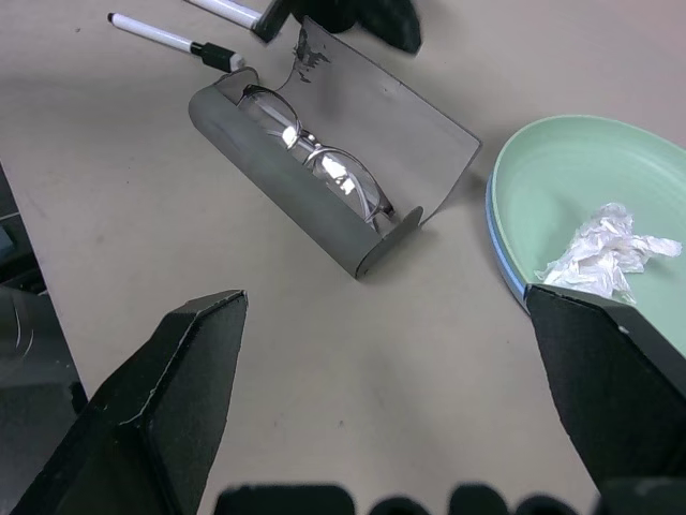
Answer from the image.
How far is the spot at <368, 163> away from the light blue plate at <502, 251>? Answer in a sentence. The actual distance between the spot at <368, 163> and the light blue plate at <502, 251> is close to 0.097 m.
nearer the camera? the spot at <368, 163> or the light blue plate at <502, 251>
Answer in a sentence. Between the spot at <368, 163> and the light blue plate at <502, 251>, the one closer to the camera is the light blue plate at <502, 251>.
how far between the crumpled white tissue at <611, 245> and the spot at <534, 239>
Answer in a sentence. The spot at <534, 239> lies at a distance from the crumpled white tissue at <611, 245> of about 0.040 m.
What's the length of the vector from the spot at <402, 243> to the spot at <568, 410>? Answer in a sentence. The Euclidean distance from the spot at <402, 243> to the spot at <568, 410> measures 0.164 m.
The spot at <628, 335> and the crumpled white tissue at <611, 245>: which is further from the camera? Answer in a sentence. Out of the spot at <628, 335> and the crumpled white tissue at <611, 245>, the one further from the camera is the crumpled white tissue at <611, 245>.
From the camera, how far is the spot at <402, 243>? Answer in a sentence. Seen from the camera, the spot at <402, 243> lies at a depth of 0.243 m.
